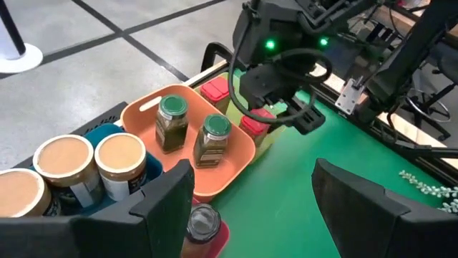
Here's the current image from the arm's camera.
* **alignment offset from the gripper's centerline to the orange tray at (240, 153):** right 5 mm, down 129 mm
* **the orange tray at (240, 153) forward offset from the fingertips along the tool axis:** 292 mm
